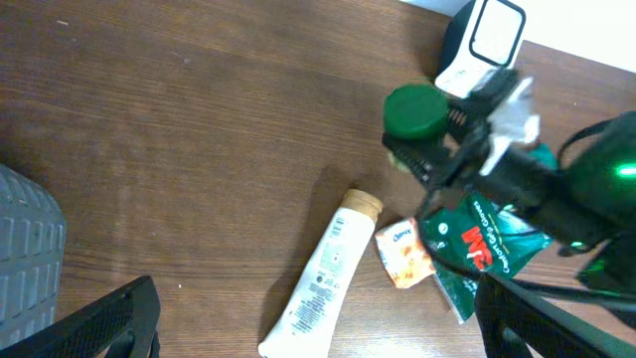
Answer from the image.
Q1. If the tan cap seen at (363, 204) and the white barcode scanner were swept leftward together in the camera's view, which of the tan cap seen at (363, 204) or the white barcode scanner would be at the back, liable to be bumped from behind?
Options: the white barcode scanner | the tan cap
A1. the white barcode scanner

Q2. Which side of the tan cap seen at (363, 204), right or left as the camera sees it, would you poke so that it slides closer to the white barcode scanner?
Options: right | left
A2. left

